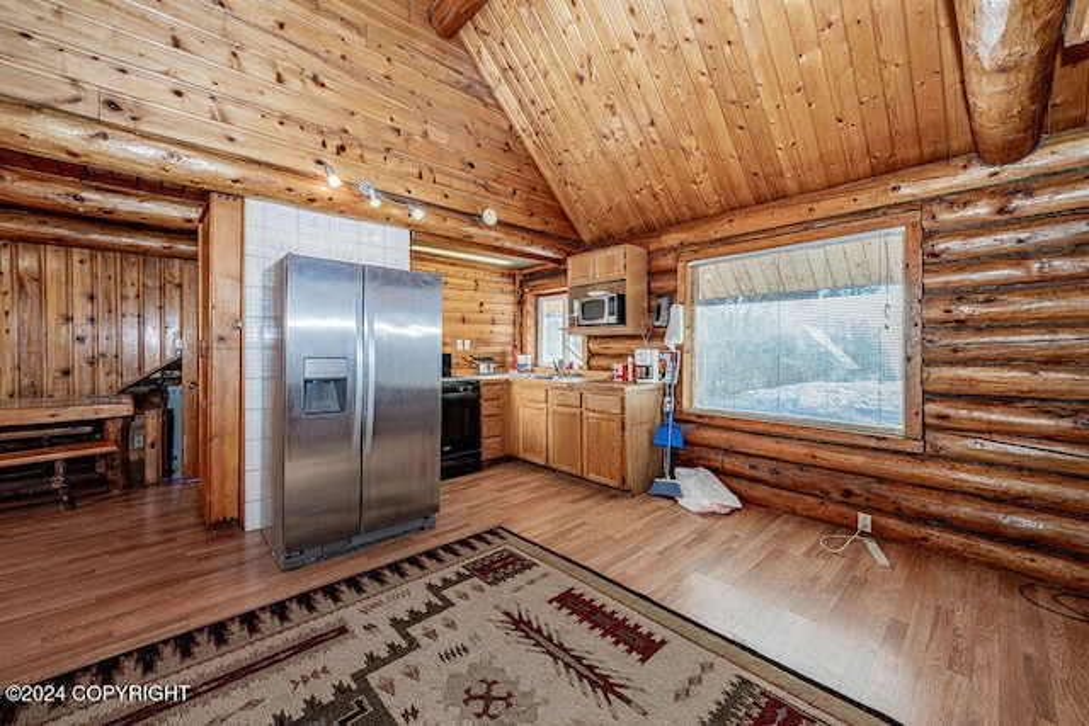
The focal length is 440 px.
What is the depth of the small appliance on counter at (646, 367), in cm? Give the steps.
Edge pixels: (646, 347), (646, 382)
Real size ≈ 35.4 cm
Size in the image = 382 - 347 = 35 px
Depth = focal length · real size / size in the image = 440 · 35.4 / 35 = 445.0 cm
